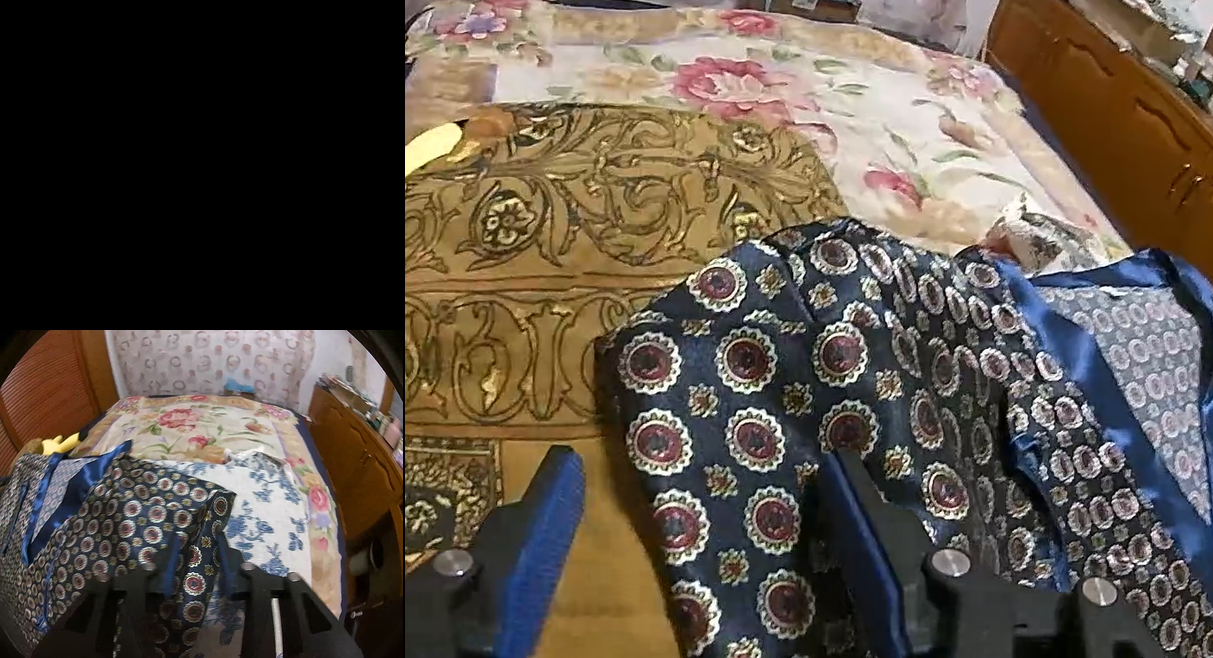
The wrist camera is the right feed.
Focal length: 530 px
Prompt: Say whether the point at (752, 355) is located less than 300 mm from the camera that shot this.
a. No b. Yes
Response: b

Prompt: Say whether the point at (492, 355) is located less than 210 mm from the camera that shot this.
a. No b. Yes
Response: b

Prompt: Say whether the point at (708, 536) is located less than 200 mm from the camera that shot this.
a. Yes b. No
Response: a

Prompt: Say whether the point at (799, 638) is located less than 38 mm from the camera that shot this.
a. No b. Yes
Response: a

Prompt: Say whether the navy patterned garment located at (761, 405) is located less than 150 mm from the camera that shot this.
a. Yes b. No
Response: a

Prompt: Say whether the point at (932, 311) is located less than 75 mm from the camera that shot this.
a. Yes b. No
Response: b

